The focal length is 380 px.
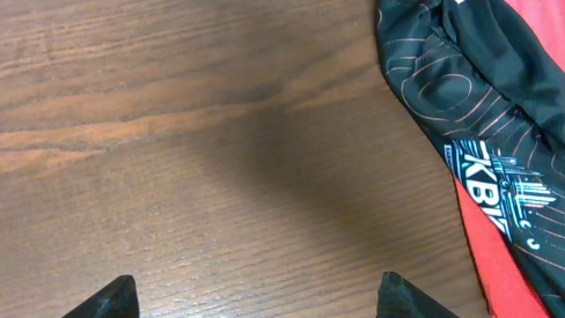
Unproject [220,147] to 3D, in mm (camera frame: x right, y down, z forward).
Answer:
(-46, -8, 275)

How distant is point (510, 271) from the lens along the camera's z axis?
0.864ft

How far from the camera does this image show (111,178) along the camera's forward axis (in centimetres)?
26.0

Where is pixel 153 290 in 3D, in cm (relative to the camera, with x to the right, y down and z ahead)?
(-8.7, 8.9, 24.6)

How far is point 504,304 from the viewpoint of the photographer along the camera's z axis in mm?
261

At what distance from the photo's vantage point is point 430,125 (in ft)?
0.922

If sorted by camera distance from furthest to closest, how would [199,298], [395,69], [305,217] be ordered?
[395,69] → [305,217] → [199,298]

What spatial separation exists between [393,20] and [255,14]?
0.349 ft

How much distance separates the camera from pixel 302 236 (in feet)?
0.872

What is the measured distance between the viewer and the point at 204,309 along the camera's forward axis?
0.247m

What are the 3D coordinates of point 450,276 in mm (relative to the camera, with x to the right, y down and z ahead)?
(117, 83, 270)

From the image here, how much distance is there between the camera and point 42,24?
28.3cm

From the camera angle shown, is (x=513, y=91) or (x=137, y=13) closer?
(x=513, y=91)

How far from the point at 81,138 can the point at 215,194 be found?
108mm

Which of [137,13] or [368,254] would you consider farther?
[137,13]

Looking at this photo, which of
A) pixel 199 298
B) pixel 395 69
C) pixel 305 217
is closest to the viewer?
pixel 199 298

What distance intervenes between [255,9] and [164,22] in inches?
2.87

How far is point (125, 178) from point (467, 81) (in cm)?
25.5

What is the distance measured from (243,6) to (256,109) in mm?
89

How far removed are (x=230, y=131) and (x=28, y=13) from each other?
18.9cm

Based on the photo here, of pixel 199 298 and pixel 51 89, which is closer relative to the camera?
pixel 199 298

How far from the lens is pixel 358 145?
0.939 feet

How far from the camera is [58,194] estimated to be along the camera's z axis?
25.4cm
